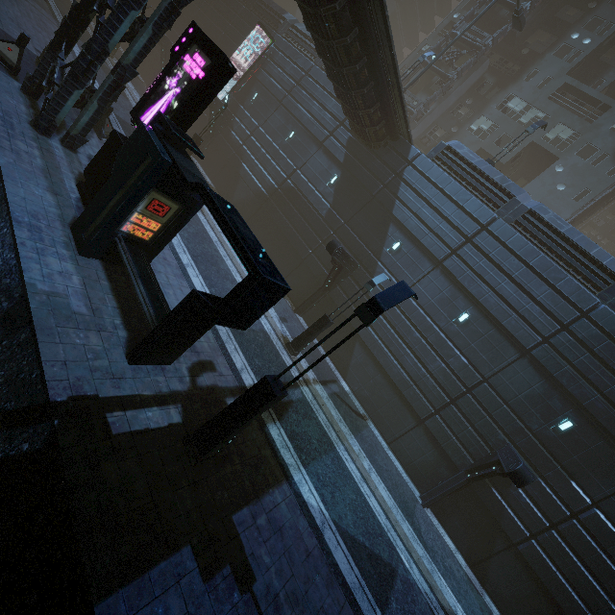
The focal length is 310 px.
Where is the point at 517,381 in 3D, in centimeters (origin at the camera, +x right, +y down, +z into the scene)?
(993, 348, 1455)

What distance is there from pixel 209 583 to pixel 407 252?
16.7 m

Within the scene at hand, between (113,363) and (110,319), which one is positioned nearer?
(113,363)

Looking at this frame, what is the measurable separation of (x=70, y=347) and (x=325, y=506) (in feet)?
25.3

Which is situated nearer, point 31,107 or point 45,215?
point 45,215

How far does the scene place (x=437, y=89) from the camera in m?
32.2

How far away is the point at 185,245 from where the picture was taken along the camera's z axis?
13.4 metres

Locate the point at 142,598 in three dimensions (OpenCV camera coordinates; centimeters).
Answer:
(-233, 412, 436)

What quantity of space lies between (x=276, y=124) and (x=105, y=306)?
22.0 meters

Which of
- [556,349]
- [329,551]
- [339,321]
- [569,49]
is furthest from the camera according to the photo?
[569,49]

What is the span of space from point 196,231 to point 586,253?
1883cm

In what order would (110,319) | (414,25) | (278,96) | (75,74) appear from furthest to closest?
(414,25) > (278,96) > (75,74) > (110,319)

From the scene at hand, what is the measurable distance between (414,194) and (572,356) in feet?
37.0

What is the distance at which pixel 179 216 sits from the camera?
8695mm

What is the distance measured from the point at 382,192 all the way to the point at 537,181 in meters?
19.2

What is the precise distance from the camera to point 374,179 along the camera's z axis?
1934cm

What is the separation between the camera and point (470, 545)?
14227mm

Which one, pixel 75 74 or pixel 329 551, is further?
pixel 75 74

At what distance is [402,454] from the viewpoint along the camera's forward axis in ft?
52.9

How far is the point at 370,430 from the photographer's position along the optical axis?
1587 centimetres

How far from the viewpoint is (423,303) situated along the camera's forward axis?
17.0 meters

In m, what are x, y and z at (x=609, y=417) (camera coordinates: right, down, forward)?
(12.58, 4.58, 12.80)

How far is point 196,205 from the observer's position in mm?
8633
